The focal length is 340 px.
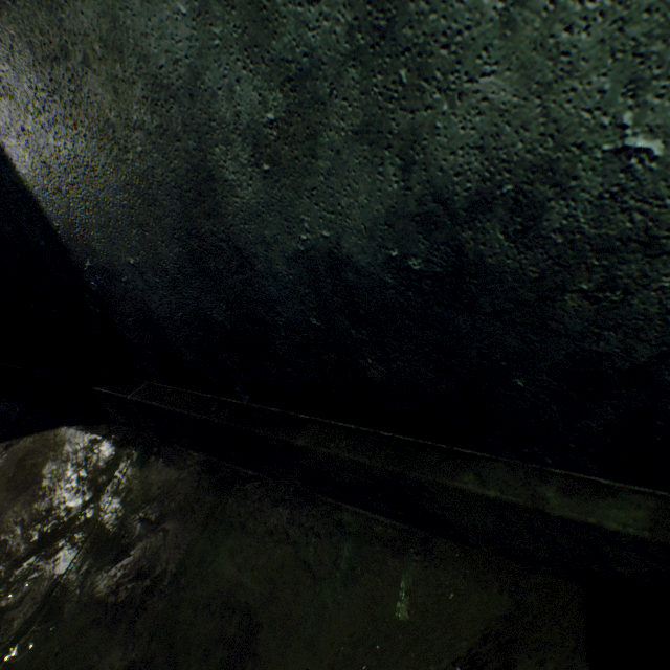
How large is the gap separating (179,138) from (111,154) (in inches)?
10.5

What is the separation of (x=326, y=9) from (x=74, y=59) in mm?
650

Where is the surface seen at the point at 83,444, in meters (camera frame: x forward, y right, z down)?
(1.66, -1.25, 0.54)

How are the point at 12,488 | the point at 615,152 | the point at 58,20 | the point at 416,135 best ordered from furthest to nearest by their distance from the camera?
the point at 12,488 > the point at 58,20 > the point at 416,135 > the point at 615,152

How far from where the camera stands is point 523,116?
47 centimetres

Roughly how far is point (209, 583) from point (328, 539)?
428 mm

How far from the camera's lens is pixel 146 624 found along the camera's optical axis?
1.06 m

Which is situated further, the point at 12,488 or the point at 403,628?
the point at 12,488

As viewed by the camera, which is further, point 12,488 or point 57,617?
point 12,488

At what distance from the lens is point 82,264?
124cm

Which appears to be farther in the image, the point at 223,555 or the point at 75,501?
the point at 75,501

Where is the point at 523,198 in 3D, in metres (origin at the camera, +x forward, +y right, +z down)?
(0.51, 0.29, -0.21)

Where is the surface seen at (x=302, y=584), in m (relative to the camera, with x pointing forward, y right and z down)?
(0.94, -0.09, 0.70)

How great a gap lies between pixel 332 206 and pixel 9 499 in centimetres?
219

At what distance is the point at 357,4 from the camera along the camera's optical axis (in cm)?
48

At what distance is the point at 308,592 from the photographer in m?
0.93

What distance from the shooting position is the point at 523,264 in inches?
22.1

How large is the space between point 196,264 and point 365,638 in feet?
3.46

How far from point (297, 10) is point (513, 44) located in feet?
1.07

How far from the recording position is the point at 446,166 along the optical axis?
0.54m

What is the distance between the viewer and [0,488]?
5.76 ft

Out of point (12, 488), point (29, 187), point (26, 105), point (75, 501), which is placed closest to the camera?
point (26, 105)

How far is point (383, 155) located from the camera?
57 centimetres
